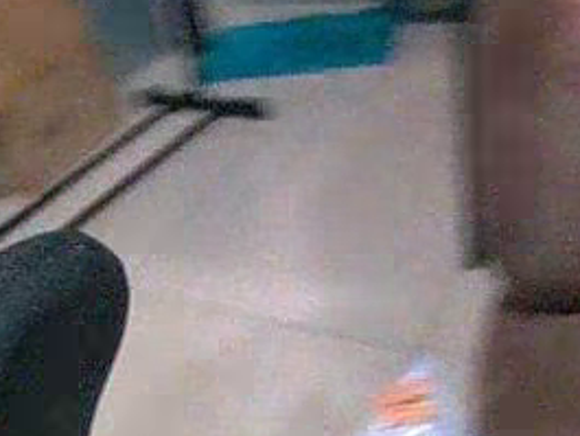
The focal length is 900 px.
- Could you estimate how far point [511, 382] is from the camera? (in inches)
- about 27.2 inches
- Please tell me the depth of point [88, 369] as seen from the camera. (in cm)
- about 8.6 centimeters
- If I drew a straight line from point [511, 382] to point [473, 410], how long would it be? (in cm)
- about 3.9 centimeters
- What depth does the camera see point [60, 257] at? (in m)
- about 0.089 meters
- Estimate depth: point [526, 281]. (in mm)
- about 711 millimeters
